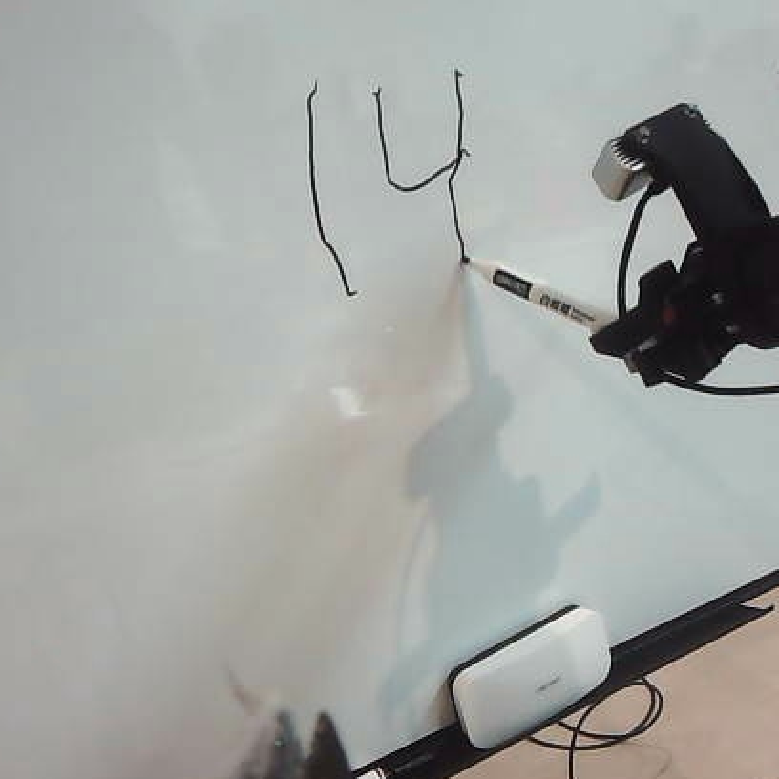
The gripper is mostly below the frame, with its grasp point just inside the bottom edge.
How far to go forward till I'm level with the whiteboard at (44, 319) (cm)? About 36.2 centimeters along the axis.
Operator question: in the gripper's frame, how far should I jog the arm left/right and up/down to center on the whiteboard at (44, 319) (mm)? Move 176 millimeters left and 110 millimeters down.
